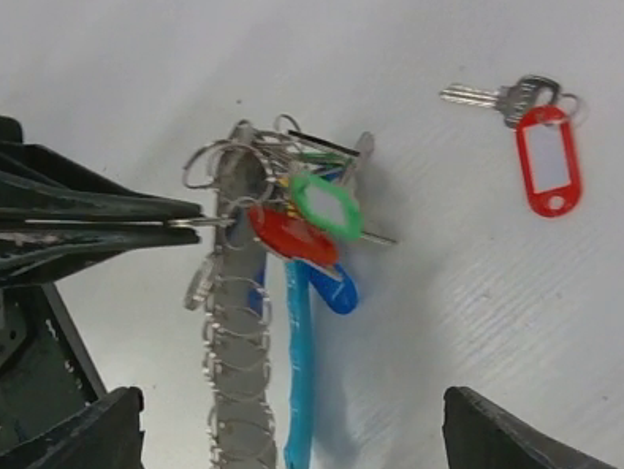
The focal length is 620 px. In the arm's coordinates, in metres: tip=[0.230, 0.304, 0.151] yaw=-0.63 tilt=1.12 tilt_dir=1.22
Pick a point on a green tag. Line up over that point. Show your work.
Green tag: pixel (327, 206)
Where the gripper would land: (451, 410)
Gap right in the image ≈ -0.019 m
Gap up in the image ≈ 0.070 m
Image right, in the arm's axes = (cos(yaw), sin(yaw)) = (cos(-0.63), sin(-0.63)) = (0.808, -0.589)
Image up, in the arm's axes = (-sin(yaw), cos(yaw)) = (0.589, 0.808)
Move = gap right × image right + gap up × image up = -0.019 × (0.808, -0.589) + 0.070 × (0.589, 0.808) = (0.026, 0.068) m
New position = tip + move = (0.230, 0.304) + (0.026, 0.068) = (0.256, 0.372) m
Distance to move = √(0.026² + 0.068²) = 0.073 m
Lined up already (within 0.02 m)? 0.073 ≥ 0.02, so no
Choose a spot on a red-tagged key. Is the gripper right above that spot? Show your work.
Red-tagged key: pixel (292, 238)
Where the gripper would land: (451, 410)
Gap right in the image ≈ -0.029 m
Gap up in the image ≈ 0.058 m
Image right, in the arm's axes = (cos(yaw), sin(yaw)) = (cos(-0.63), sin(-0.63)) = (0.808, -0.589)
Image up, in the arm's axes = (-sin(yaw), cos(yaw)) = (0.589, 0.808)
Move = gap right × image right + gap up × image up = -0.029 × (0.808, -0.589) + 0.058 × (0.589, 0.808) = (0.011, 0.064) m
New position = tip + move = (0.230, 0.304) + (0.011, 0.064) = (0.241, 0.368) m
Distance to move = √(0.011² + 0.064²) = 0.065 m
Lined up (within 0.02 m)? 0.065 ≥ 0.02, so no
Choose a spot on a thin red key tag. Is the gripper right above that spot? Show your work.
Thin red key tag: pixel (545, 140)
Where the gripper would land: (451, 410)
Gap right in the image ≈ 0.046 m
Gap up in the image ≈ 0.114 m
Image right, in the arm's axes = (cos(yaw), sin(yaw)) = (cos(-0.63), sin(-0.63)) = (0.808, -0.589)
Image up, in the arm's axes = (-sin(yaw), cos(yaw)) = (0.589, 0.808)
Move = gap right × image right + gap up × image up = 0.046 × (0.808, -0.589) + 0.114 × (0.589, 0.808) = (0.104, 0.065) m
New position = tip + move = (0.230, 0.304) + (0.104, 0.065) = (0.334, 0.369) m
Distance to move = √(0.104² + 0.065²) = 0.123 m
Lined up (within 0.02 m)? 0.123 ≥ 0.02, so no
